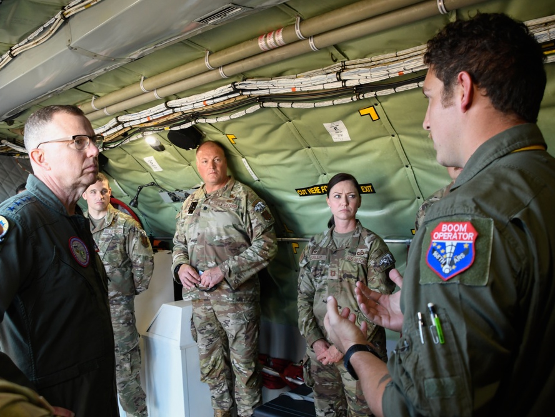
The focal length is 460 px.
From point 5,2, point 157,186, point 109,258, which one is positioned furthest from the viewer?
point 157,186

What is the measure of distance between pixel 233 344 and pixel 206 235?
927 millimetres

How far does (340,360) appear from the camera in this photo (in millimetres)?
2975

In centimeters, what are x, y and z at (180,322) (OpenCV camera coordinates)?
(-83, 98, 392)

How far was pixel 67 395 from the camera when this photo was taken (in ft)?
5.45

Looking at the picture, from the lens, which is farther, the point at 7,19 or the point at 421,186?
the point at 421,186

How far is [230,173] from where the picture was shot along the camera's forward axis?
432 cm

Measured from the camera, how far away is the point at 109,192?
4.30 m

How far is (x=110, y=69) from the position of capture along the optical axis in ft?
9.08

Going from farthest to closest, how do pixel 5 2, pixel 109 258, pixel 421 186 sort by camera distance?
1. pixel 109 258
2. pixel 421 186
3. pixel 5 2

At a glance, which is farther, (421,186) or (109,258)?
(109,258)

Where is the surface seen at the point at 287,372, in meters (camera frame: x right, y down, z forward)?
(0.09, 1.50, 4.18)

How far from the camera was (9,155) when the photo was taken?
531 centimetres

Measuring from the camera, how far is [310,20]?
242 cm

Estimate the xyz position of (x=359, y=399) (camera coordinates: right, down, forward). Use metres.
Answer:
(0.52, 1.21, 2.92)

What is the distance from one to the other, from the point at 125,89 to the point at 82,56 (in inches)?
40.7

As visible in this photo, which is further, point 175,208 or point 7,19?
point 175,208

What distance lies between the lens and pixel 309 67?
2.91 meters

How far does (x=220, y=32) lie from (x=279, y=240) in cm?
217

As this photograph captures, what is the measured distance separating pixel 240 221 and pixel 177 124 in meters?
0.99

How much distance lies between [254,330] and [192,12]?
101 inches

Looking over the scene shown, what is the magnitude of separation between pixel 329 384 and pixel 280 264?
1523mm

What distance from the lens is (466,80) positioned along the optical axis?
46.0 inches
